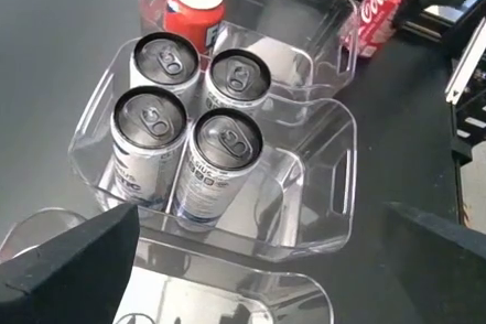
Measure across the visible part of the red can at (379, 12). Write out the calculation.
Actual span ~ 5.3 cm
Edges: (360, 4), (393, 18)
Span in the image = sqrt((393 - 360)**2 + (18 - 4)**2) = 36 px
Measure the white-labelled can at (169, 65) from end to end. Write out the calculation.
Actual span ~ 5.5 cm
Edges: (131, 54), (199, 74)
Span in the image = sqrt((199 - 131)**2 + (74 - 54)**2) = 71 px
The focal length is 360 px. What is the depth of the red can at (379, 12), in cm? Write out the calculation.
Depth = focal length * actual span / span in the image = 360 * 5.3 / 36 = 53.0 cm
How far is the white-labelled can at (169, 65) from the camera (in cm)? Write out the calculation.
Depth = focal length * actual span / span in the image = 360 * 5.5 / 71 = 27.9 cm
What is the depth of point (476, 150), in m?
1.716
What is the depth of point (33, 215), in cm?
26.2
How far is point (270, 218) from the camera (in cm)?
42.0
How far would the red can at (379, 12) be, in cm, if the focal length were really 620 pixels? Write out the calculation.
Depth = focal length * actual span / span in the image = 620 * 5.3 / 36 = 91.3 cm
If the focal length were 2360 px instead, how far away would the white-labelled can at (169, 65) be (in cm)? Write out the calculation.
Depth = focal length * actual span / span in the image = 2360 * 5.5 / 71 = 182.8 cm
